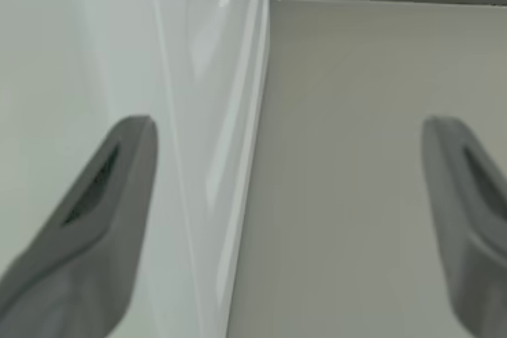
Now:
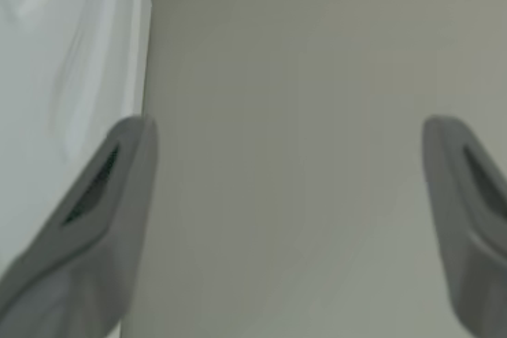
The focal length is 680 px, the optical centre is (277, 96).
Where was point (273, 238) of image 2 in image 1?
[375, 302]
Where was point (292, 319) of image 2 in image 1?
out of view
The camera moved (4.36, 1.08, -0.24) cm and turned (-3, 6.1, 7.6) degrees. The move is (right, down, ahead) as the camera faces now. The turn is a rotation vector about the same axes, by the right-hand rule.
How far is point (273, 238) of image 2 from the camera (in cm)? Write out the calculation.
Same point in image 1: (375, 302)
Lens distortion: small
Without the rotation = (375, 302) rotated by (3, -6.1, -7.6) degrees = (325, 252)
Disparity in x = 325 − 273 = 52 px
Pixels from centre = 325 − 277 = 48 px
Depth = (focal length × move right − pixels from centre × move ahead) / disparity = (680 × 4.36 − 48 × (-0.24)) / 52 = (2964.8 − (-11.52)) / 52 = 2976.32 / 52 = 57.2 cm
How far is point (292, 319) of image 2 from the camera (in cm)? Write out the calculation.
Same point in image 1: out of view, so can't triangulate
Estimated depth ≈ 51.2 cm
